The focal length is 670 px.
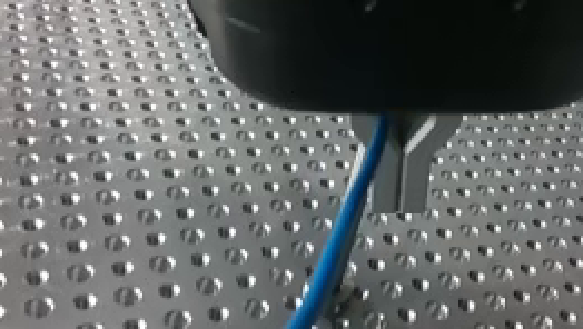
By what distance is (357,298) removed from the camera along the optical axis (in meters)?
0.261

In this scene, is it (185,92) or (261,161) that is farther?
(185,92)

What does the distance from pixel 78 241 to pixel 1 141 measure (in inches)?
2.88

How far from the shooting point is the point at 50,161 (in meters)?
0.298

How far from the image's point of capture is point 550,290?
287 millimetres

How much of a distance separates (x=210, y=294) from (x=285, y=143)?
10.9cm

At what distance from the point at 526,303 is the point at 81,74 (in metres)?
0.248

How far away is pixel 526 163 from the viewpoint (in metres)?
0.374

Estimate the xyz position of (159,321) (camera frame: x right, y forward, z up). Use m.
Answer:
(-0.045, 0.236, -0.054)

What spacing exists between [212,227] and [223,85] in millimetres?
122

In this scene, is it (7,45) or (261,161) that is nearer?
(261,161)

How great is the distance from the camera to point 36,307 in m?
0.235

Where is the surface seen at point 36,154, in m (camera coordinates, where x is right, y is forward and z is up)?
(-0.108, 0.300, 0.004)

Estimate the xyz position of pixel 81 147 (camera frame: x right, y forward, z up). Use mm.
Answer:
(-93, 310, 7)

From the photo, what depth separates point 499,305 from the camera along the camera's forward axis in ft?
0.906

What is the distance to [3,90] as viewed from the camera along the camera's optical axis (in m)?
0.336

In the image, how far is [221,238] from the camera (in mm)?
276

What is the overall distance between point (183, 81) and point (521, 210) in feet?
0.634

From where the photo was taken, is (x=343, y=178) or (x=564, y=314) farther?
(x=343, y=178)

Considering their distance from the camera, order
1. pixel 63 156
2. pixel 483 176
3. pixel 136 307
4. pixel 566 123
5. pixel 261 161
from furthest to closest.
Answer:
pixel 566 123 > pixel 483 176 > pixel 261 161 > pixel 63 156 > pixel 136 307

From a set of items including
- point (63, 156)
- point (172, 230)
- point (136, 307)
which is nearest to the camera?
point (136, 307)

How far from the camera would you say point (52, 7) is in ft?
1.383

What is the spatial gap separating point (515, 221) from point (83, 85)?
0.744 feet
